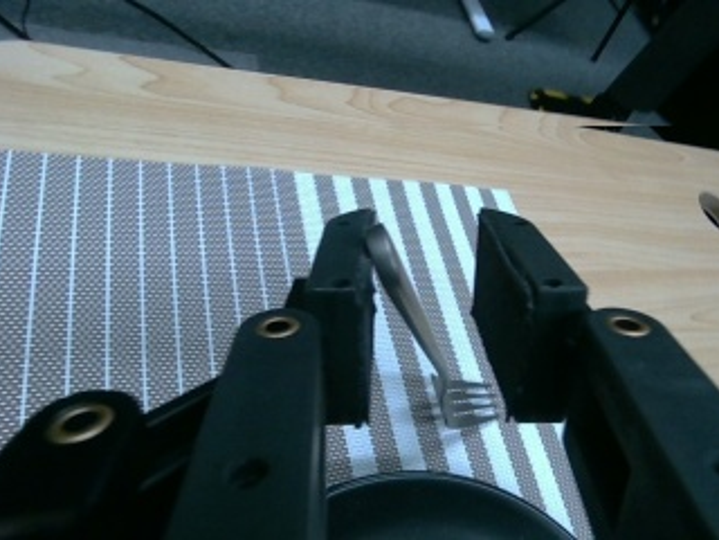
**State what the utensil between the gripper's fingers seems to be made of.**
It seems to be made of metal.

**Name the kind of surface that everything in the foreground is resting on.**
A light wooden table

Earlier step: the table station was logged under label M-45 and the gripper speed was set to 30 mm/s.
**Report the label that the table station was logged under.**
The table station was logged under label M-45.

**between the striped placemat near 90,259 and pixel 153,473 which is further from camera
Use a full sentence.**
Between the striped placemat near 90,259 and pixel 153,473, the object deeper in the scene is the striped placemat near 90,259.

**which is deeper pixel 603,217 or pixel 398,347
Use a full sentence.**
Seen from the camera, of pixel 603,217 and pixel 398,347 the further one is pixel 603,217.

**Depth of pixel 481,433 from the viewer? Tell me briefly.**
The depth at pixel 481,433 is 9 inches.

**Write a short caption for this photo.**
Robot gripper reaching around a fork

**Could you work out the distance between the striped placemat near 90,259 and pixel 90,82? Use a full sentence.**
A string stretched from the striped placemat near 90,259 to pixel 90,82 would measure 4 inches.

